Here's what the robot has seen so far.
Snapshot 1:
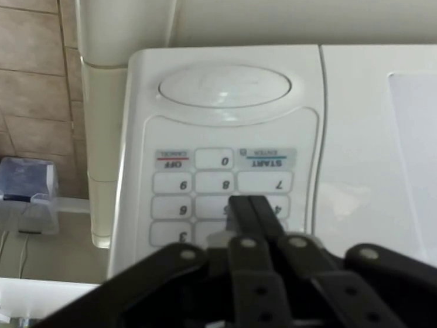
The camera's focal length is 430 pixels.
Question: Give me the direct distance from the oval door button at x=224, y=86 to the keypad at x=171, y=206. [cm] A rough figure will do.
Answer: 7 cm

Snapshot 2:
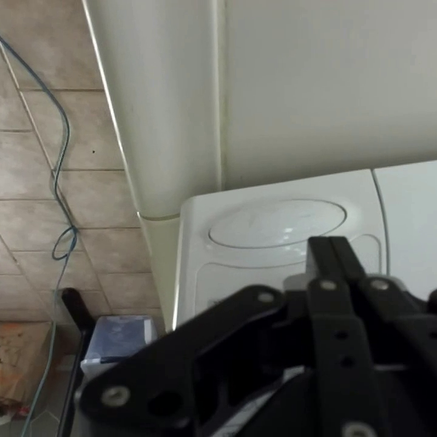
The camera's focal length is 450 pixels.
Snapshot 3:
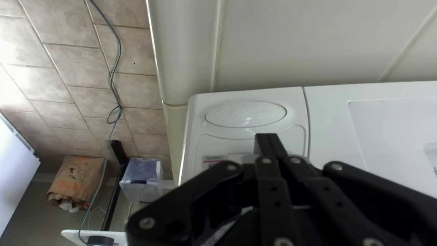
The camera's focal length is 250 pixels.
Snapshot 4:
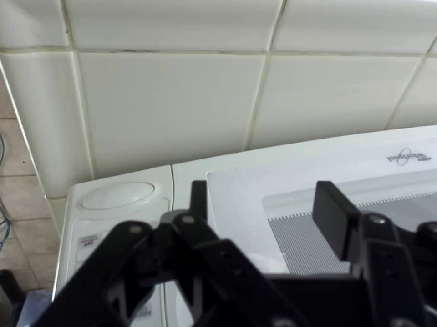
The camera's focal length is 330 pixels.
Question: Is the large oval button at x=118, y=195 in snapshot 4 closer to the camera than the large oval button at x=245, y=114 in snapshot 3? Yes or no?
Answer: no

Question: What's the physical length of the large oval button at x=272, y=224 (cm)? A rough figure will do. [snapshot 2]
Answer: 6 cm

